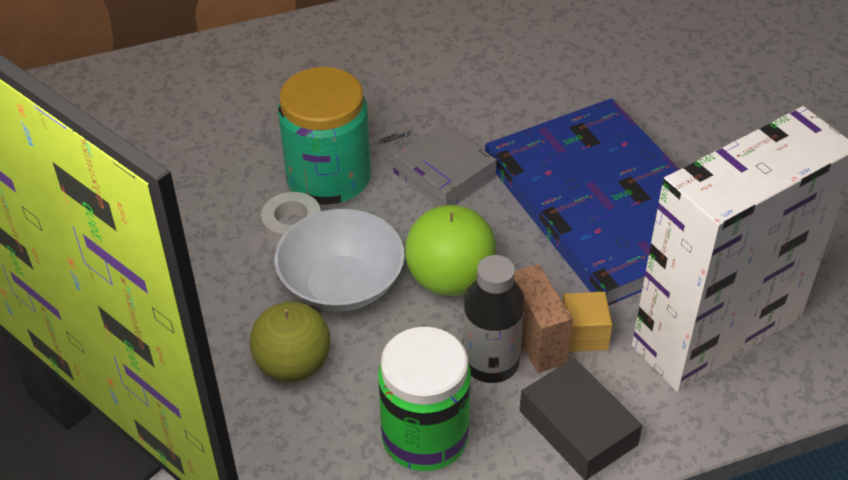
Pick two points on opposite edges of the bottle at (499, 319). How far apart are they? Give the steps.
Actual span ≈ 4.8 cm
Edge pixels: (464, 318), (522, 320)
Span in the image = √((522 − 464)² + (320 − 318)²) = 58 px
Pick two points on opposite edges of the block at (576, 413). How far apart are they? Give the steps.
Actual span ≈ 9.0 cm
Edge pixels: (542, 377), (618, 458)
Span in the image = √((618 − 542)² + (458 − 377)²) = 111 px
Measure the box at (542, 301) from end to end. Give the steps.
Actual span ≈ 9.0 cm
Edge pixels: (539, 265), (550, 368)
Span in the image = √((550 − 539)² + (368 − 265)²) = 104 px
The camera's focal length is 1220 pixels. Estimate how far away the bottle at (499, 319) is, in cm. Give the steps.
Depth = focal length × actual span ÷ span in the image = 1220 × 4.8 ÷ 58 = 101.0 cm
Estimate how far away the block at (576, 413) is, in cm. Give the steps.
Depth = focal length × actual span ÷ span in the image = 1220 × 9.0 ÷ 111 = 98.9 cm
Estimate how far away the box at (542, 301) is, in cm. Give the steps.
Depth = focal length × actual span ÷ span in the image = 1220 × 9.0 ÷ 104 = 105.6 cm
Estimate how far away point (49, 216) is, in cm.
70.2
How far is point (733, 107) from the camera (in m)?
1.298
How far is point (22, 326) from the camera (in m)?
0.881
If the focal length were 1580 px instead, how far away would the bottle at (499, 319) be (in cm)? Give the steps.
Depth = focal length × actual span ÷ span in the image = 1580 × 4.8 ÷ 58 = 130.8 cm
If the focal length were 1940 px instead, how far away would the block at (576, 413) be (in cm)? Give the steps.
Depth = focal length × actual span ÷ span in the image = 1940 × 9.0 ÷ 111 = 157.3 cm
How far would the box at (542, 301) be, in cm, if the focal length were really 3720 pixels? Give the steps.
Depth = focal length × actual span ÷ span in the image = 3720 × 9.0 ÷ 104 = 321.9 cm
